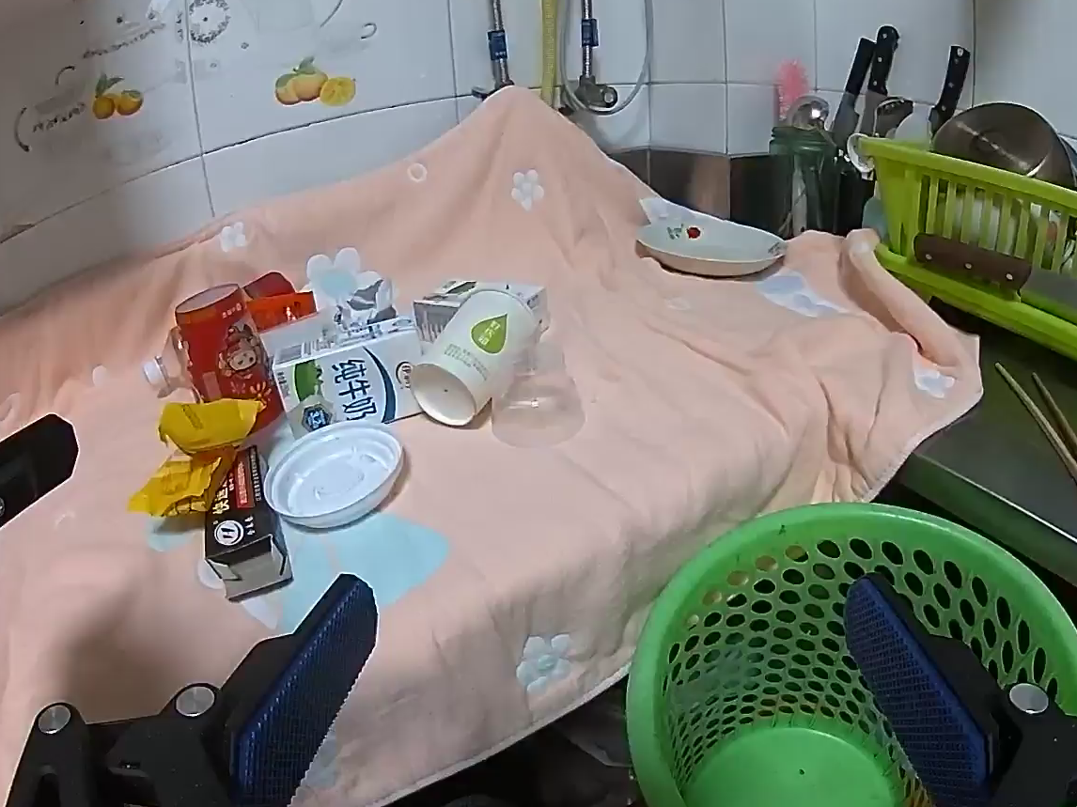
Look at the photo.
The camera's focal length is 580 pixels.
**Seen from the reverse side of a transparent slide of this photo, which side of the paper cup is the yellow wrapper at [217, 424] on: left or right?
(A) right
(B) left**
(A) right

**Say someone nudges the lime dish rack at [1068, 233] straight away from the middle of the picture. Would it slide left or right?
(A) left
(B) right**
(B) right

